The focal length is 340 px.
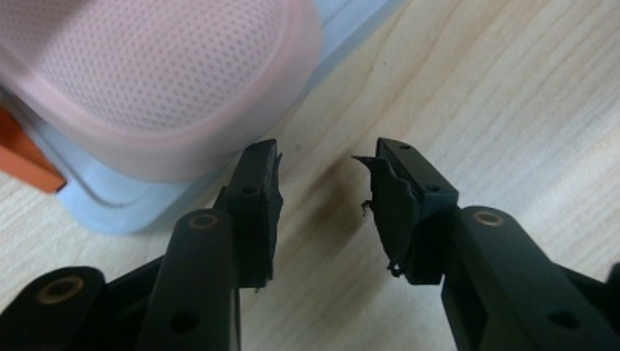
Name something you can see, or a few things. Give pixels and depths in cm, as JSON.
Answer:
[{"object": "orange post", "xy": [13, 150], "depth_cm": 10.1}]

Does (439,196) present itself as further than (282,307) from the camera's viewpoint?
No

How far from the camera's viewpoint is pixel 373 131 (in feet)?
0.410

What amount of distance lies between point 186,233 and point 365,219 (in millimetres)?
69

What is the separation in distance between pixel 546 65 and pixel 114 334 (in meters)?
0.160

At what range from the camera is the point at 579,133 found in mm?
124

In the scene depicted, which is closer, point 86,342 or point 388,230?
point 86,342

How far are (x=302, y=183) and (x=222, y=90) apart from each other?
1.86 inches

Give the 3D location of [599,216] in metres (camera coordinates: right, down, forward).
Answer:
(0.104, 0.015, 0.120)

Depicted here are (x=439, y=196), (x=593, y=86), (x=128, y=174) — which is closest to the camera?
(x=439, y=196)

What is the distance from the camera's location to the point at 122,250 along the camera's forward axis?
0.395ft

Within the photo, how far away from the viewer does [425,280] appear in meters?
0.084

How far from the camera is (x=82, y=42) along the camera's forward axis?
9.0 cm

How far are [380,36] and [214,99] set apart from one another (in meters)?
0.074

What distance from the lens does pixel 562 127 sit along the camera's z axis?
125mm

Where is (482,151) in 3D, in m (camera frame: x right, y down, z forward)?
(0.063, -0.009, 0.124)

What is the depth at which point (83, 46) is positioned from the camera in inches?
3.53

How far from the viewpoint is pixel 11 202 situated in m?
0.123
